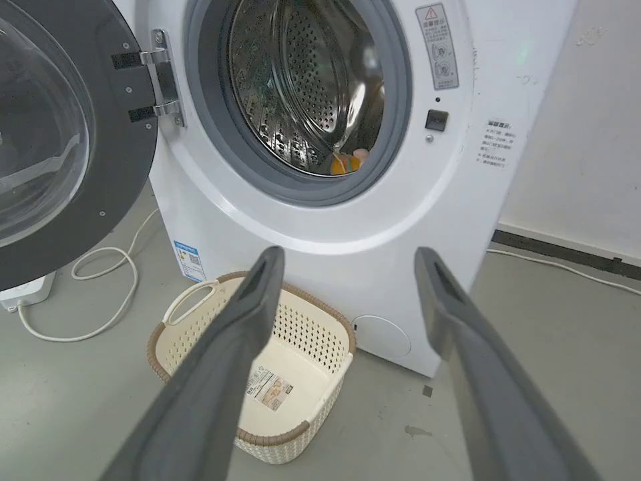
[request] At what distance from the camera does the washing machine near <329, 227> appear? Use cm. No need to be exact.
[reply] Roughly 53 centimeters.
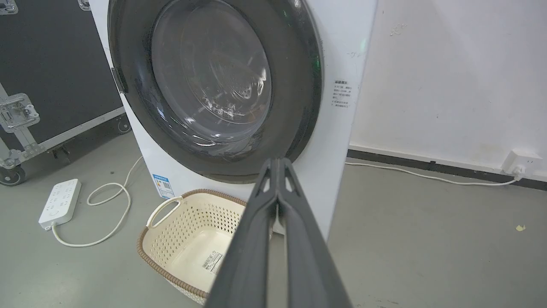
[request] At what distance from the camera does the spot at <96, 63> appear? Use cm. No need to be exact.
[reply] Roughly 102 centimeters.
